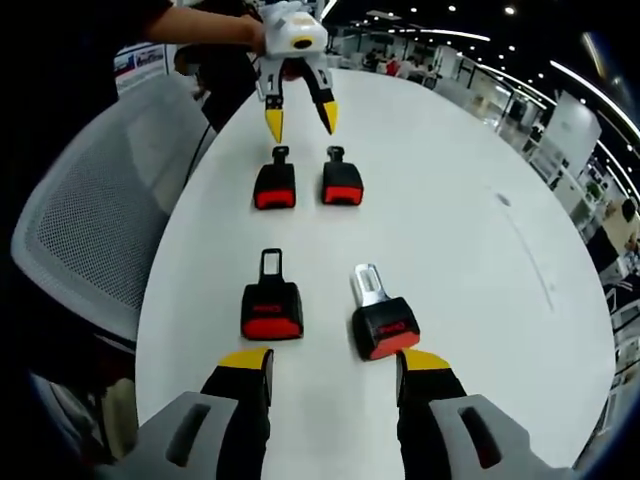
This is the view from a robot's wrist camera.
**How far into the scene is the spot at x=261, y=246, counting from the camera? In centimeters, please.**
The depth is 22.5 centimeters.

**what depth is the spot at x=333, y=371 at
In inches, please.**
Somewhere near 6.3 inches.

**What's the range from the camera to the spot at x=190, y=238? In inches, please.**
Somewhere near 8.8 inches.

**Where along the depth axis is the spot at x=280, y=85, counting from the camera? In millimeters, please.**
That's 228 millimeters.

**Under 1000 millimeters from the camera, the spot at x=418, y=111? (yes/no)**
yes

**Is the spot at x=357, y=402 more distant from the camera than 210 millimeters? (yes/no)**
no

